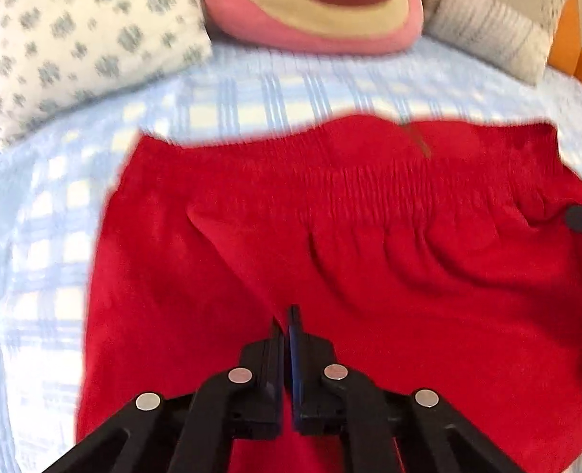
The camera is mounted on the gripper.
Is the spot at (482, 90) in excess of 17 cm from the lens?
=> Yes.
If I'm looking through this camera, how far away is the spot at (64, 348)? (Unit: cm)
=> Its depth is about 17.6 cm.
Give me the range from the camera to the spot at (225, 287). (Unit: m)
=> 0.156 m from the camera.
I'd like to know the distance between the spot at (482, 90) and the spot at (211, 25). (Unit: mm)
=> Straight line: 452 mm.
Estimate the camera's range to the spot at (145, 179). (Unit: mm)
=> Around 184 mm.
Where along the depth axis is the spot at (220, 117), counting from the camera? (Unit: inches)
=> 11.0 in or so.
